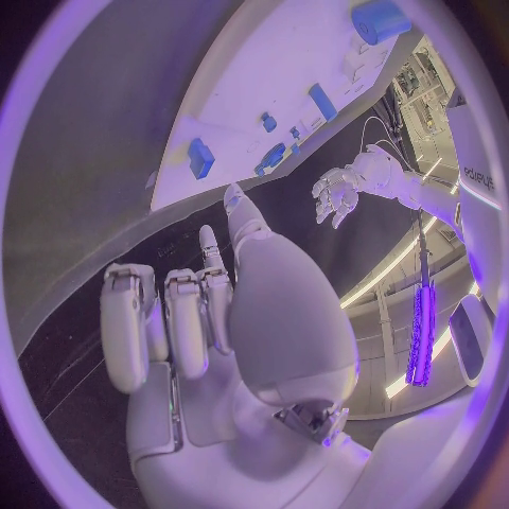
longest side of the blue block near x=202, y=159 = 2.8cm.
distance camera to the blue block near x=202, y=159 = 10.7cm.
